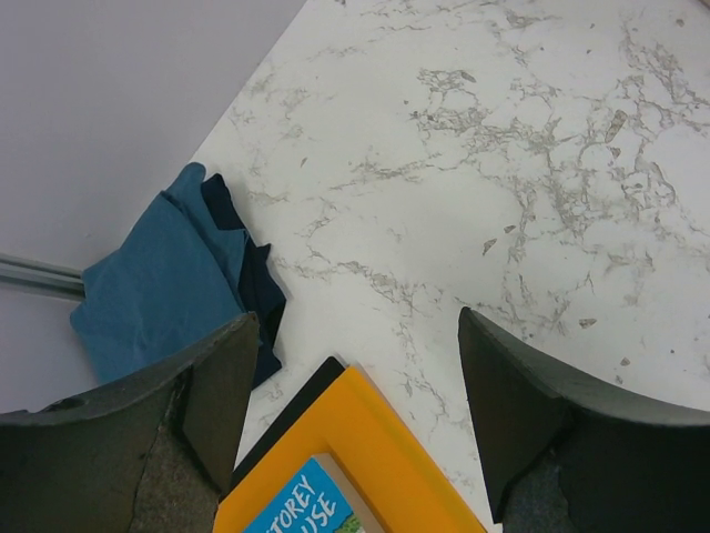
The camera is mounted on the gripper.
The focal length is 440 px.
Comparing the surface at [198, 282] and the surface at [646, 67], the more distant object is the surface at [198, 282].
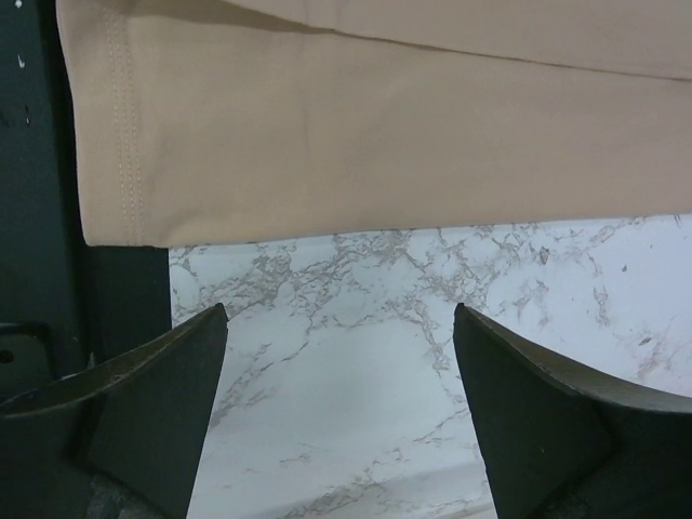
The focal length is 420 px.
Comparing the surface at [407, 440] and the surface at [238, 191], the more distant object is the surface at [407, 440].
